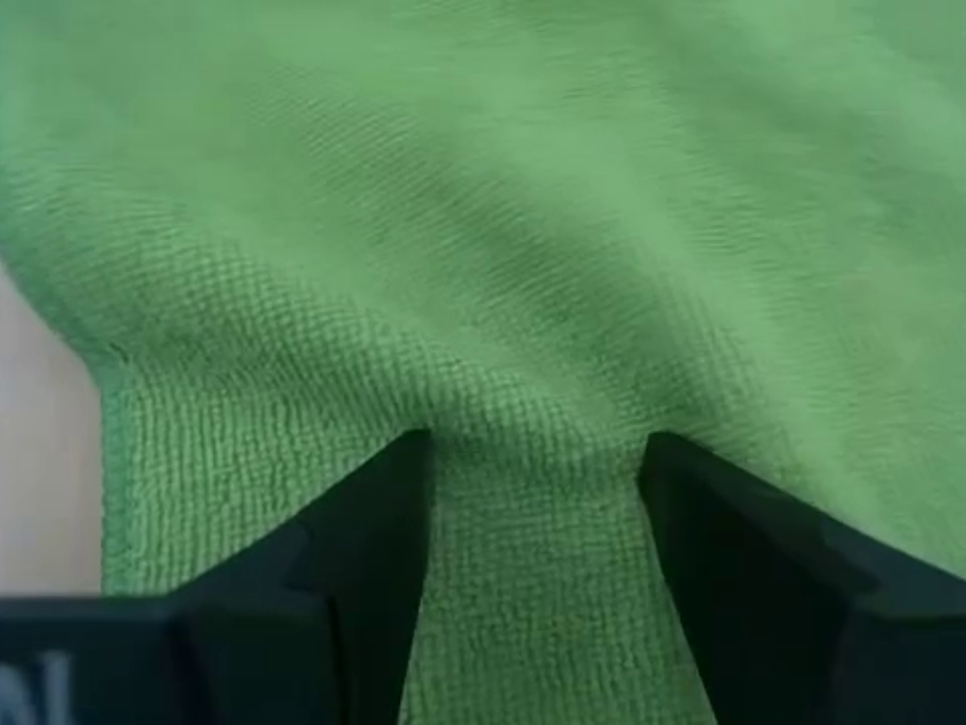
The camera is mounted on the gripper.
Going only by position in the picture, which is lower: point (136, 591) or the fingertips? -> point (136, 591)
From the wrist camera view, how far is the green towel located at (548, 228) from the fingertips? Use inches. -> 1.7 inches
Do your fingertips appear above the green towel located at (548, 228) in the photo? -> no
